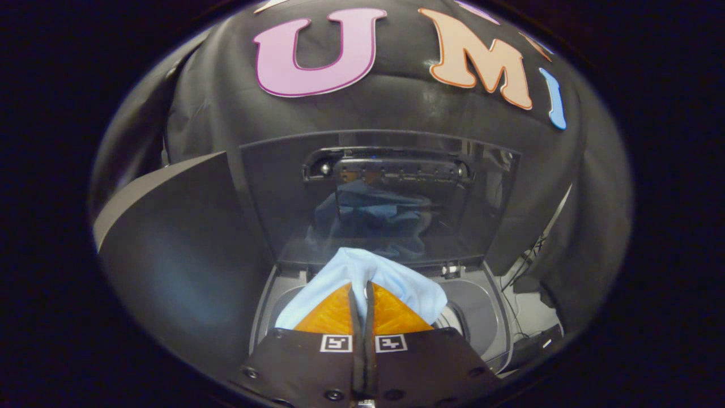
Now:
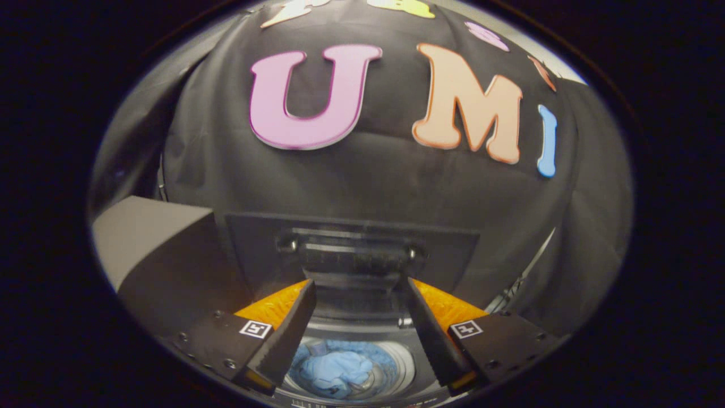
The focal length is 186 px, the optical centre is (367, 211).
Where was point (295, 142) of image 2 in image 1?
[310, 89]
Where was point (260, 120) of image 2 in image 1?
[269, 77]
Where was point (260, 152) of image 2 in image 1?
[271, 105]
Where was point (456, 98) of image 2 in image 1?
[465, 49]
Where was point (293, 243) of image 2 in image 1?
[325, 167]
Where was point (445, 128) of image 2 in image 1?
[460, 71]
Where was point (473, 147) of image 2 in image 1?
[489, 89]
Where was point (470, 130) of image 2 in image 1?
[484, 76]
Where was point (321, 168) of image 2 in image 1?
[340, 110]
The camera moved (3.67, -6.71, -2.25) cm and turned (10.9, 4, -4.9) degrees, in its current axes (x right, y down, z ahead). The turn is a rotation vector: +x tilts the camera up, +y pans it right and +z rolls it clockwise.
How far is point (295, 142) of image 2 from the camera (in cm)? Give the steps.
Same point in image 1: (310, 89)
Lens distortion: too large to triangulate
Estimated depth ≈ 34.6 cm
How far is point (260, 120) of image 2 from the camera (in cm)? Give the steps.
Same point in image 1: (269, 77)
Lens distortion: too large to triangulate
Estimated depth ≈ 32.0 cm
